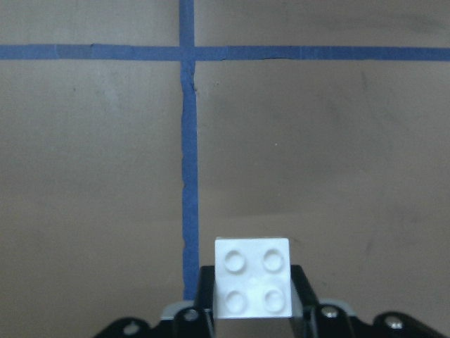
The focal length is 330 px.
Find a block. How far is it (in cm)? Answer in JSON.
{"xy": [252, 289], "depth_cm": 13.8}
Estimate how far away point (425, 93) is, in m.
0.225
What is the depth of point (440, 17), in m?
0.234
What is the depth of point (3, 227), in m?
0.196
